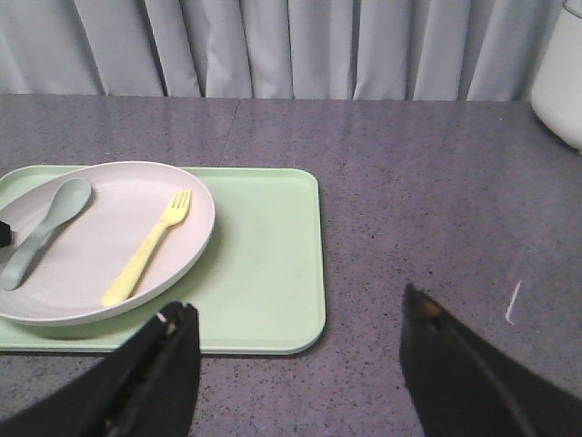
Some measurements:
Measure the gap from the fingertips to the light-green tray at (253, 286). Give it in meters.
0.300 m.

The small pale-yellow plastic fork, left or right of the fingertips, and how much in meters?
0.153 m to the left.

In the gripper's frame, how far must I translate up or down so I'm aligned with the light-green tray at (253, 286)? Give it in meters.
0.141 m down.

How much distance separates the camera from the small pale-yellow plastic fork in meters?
0.399 m.

